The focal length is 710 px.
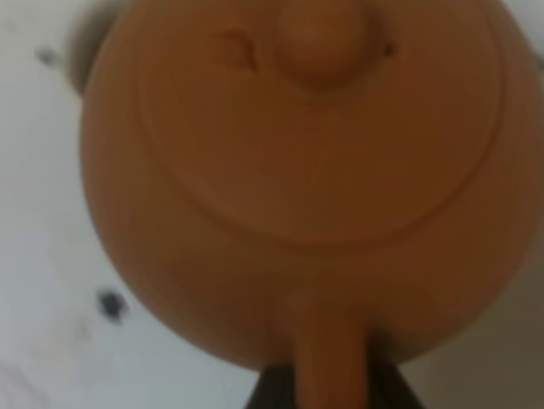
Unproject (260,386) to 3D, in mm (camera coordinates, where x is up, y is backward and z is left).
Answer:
(-27, -106, 2)

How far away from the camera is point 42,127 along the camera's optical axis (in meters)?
0.27

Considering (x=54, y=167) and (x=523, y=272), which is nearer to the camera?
(x=523, y=272)

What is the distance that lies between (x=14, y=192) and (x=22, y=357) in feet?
0.20

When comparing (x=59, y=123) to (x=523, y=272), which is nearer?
(x=523, y=272)

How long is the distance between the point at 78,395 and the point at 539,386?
145mm

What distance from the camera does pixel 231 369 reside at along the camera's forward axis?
0.749ft

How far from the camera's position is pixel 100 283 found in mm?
246

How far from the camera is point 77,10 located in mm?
287

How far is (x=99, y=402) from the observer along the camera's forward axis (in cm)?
23.1

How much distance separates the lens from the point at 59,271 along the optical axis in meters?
0.25

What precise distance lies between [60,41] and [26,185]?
60mm

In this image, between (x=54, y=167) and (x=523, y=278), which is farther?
(x=54, y=167)

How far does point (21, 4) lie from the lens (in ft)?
0.96

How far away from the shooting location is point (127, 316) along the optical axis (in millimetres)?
240

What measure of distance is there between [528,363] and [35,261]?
0.548 feet

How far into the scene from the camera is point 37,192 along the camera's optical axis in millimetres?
261

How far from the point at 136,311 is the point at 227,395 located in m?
0.04

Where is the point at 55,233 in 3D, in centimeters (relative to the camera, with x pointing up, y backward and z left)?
(-1.0, -25.5, 7.6)

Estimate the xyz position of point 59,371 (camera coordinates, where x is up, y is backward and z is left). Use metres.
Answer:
(-0.055, -0.237, 0.070)
